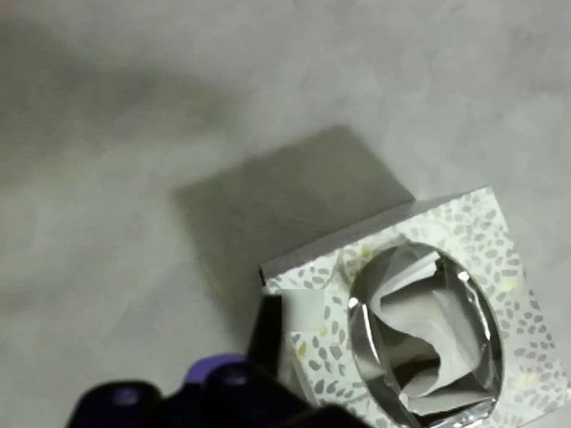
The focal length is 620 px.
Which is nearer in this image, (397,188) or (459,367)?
(459,367)

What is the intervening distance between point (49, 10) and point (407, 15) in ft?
0.738

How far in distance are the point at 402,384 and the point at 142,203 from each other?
8.44 inches

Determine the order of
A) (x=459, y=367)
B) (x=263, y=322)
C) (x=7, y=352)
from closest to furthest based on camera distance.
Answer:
(x=263, y=322), (x=459, y=367), (x=7, y=352)

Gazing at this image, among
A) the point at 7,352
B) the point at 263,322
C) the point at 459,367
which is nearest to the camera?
the point at 263,322

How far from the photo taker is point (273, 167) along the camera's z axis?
405 mm

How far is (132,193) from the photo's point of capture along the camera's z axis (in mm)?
403

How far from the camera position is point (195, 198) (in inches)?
15.89

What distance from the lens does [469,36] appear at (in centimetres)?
41.1

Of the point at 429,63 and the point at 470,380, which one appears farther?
the point at 429,63

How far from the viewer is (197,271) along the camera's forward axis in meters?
0.403

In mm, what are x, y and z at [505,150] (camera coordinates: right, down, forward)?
(149, -43, 409)

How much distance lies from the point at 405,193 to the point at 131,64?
0.193 metres

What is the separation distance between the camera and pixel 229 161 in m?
0.404

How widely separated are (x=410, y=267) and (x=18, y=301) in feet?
0.856

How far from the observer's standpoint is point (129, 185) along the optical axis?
15.86 inches

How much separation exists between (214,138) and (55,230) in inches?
4.49

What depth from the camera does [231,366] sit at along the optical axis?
0.385 ft

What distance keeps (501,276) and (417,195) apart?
0.470ft

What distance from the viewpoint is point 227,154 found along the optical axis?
15.93 inches

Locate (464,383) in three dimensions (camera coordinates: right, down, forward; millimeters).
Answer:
(79, 74, 260)

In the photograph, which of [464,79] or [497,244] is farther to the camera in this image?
[464,79]

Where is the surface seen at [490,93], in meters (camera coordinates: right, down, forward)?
(0.138, -0.082, 0.410)
